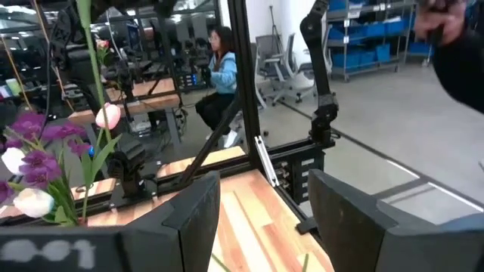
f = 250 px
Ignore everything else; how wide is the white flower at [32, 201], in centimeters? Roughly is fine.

~5 cm

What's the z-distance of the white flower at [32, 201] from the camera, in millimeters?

~336 mm

